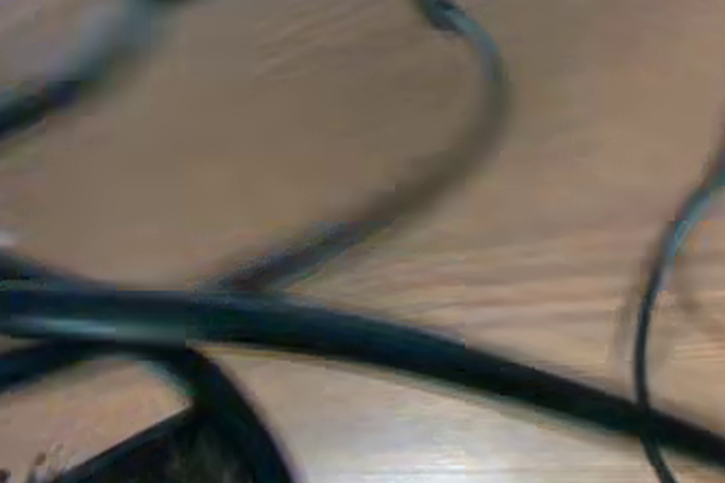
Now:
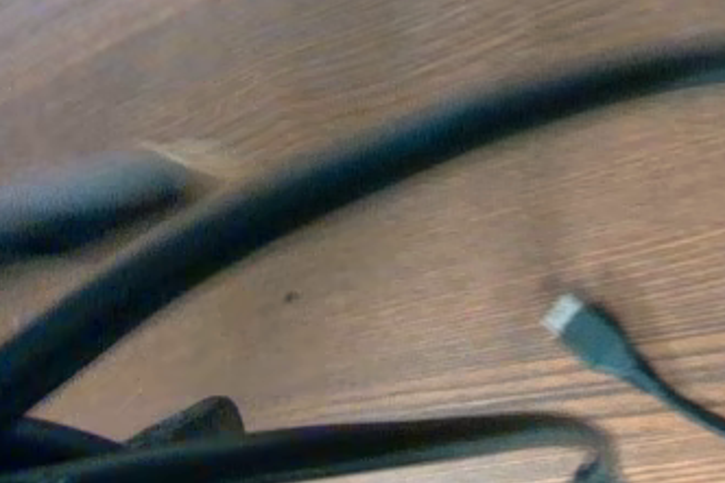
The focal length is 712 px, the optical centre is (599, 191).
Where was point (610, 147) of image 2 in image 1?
out of view
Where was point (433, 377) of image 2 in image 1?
[559, 241]
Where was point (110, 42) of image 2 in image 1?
out of view
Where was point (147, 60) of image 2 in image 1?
out of view
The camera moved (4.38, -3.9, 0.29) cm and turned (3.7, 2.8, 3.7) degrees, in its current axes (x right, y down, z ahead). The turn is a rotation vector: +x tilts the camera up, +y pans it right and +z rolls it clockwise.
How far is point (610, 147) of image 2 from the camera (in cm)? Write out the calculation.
In image 1: out of view, so can't triangulate
Depth ≈ 30.5 cm
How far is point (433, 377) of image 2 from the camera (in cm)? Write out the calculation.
In image 1: (559, 241)
Lens distortion: small
Without the rotation = (559, 241) rotated by (-3.7, -2.8, -3.7) degrees = (528, 291)
Disparity in x = 528 − 433 = 95 px
Pixels from centre = 528 − 599 = -71 px
Depth = (focal length × move right − pixels from centre × move ahead) / disparity = (712 × 4.38 − (-71) × 0.29) / 95 = (3118.56 − (-20.59)) / 95 = 3139.15 / 95 = 33.0 cm
